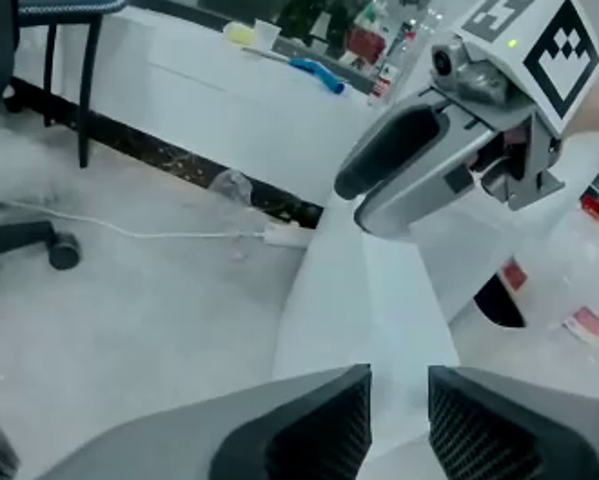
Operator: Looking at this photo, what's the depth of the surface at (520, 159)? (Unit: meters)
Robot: That's 0.13 m.
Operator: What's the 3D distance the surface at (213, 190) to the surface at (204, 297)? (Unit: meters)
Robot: They're about 0.29 m apart.
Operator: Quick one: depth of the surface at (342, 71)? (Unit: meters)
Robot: I'd say 0.83 m.
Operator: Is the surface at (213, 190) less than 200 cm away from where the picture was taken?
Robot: Yes.
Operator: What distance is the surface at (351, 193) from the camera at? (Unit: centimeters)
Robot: Its depth is about 22 cm.
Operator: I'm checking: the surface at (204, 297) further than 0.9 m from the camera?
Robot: No.
